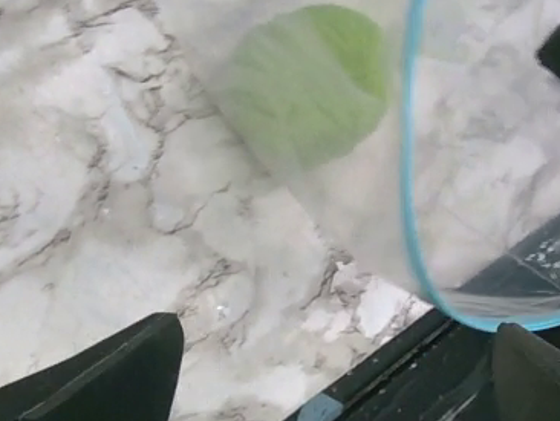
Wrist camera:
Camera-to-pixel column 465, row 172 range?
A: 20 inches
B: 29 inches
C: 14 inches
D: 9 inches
A

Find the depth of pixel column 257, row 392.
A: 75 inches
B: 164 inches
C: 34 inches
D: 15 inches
D

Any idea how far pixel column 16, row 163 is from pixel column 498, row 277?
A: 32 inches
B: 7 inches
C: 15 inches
C

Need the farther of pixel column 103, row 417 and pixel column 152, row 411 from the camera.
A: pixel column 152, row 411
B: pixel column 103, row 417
A

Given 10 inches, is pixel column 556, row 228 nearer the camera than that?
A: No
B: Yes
A

